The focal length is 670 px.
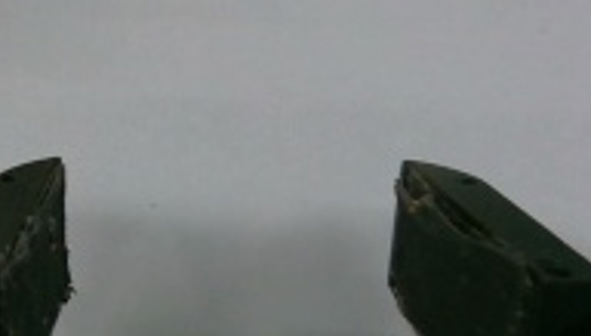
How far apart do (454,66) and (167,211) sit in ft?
0.24

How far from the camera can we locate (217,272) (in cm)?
13.3

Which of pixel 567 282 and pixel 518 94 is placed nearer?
pixel 567 282

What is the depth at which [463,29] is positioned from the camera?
0.17 metres

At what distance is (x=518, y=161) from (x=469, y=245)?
0.07 metres

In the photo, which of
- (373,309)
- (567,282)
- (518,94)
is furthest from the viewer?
(518,94)

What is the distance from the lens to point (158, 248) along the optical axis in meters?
0.14

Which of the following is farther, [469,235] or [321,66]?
[321,66]

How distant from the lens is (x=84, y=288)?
13.0cm

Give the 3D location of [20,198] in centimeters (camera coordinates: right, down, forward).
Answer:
(-3.5, 0.4, 8.1)

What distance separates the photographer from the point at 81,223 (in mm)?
138

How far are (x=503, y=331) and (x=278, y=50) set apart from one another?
0.10 meters

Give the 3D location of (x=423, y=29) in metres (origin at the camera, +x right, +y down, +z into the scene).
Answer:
(0.030, -0.034, 0.171)

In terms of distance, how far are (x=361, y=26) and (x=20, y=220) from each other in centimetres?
11.4

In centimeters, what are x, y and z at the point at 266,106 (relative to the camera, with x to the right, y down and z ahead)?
(-0.7, -1.4, 15.7)

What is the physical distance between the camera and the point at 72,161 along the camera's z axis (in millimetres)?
147

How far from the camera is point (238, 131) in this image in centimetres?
15.2

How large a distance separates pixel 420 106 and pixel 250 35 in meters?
0.04

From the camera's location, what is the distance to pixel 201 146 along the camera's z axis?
150 millimetres

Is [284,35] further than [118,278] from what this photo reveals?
Yes

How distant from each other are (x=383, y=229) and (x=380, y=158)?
0.056 ft

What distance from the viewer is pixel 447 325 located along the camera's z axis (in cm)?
8.9

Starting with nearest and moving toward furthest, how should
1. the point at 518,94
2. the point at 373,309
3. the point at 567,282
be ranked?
the point at 567,282 < the point at 373,309 < the point at 518,94
